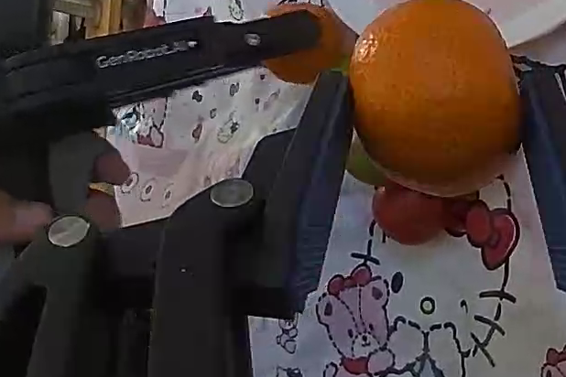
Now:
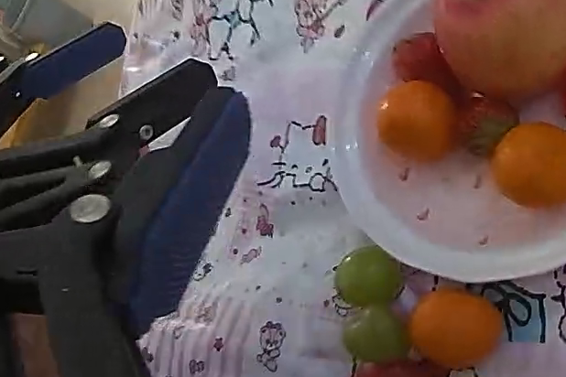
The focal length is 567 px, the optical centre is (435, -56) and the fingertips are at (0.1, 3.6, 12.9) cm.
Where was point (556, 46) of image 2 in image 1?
out of view
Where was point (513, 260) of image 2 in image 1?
[517, 26]
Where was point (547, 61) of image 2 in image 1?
out of view
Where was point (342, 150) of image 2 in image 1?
out of view
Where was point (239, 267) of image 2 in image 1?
[261, 116]
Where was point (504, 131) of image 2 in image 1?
out of view
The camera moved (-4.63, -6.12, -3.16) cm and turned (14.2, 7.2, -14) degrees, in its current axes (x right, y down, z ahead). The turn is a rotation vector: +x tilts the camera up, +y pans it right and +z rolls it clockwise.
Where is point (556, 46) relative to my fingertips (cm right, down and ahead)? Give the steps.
Match in image 1: out of view, so can't triangulate
Depth ≈ 26.9 cm
Right of the camera ≈ 5.9 cm
Down from the camera ≈ 5.0 cm
Offset = (right, down, depth) - fingertips = (5.9, 5.0, 26.9) - (0.1, 3.6, 12.9) = (5.8, 1.4, 14.0) cm
Between the fingers? no
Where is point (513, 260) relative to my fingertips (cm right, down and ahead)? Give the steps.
Match in image 1: (517, 26)
Lens distortion: too large to triangulate
Depth ≈ 23.2 cm
Right of the camera ≈ 3.6 cm
Down from the camera ≈ 14.7 cm
Offset = (right, down, depth) - fingertips = (3.6, 14.7, 23.2) - (0.1, 3.6, 12.9) = (3.5, 11.1, 10.3) cm
Between the fingers? no
